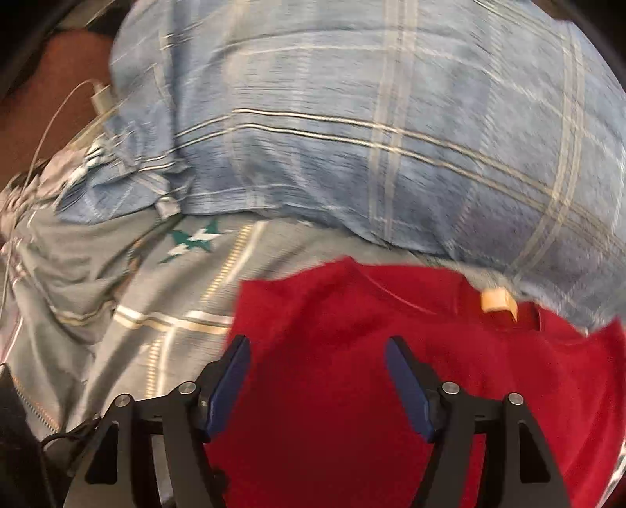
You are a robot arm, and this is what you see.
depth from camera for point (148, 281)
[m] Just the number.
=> 0.20
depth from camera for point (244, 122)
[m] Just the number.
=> 0.19
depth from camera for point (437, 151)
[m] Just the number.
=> 0.15
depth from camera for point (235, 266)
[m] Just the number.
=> 0.21
